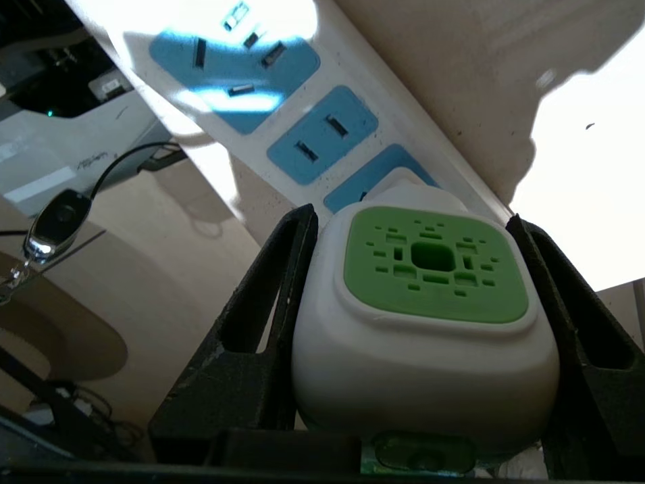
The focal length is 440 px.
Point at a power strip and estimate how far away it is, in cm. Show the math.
Location: (319, 130)
Edge pixels: (269, 183), (376, 53)
Apparent span = sqrt((376 - 269)^2 + (183 - 53)^2) = 168 px
Actual span ≈ 7.1 cm
Depth = focal length * actual span / apparent span = 440 * 7.1 / 168 = 18.6 cm
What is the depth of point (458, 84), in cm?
19.2
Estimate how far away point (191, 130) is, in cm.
20.0
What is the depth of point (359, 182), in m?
0.198
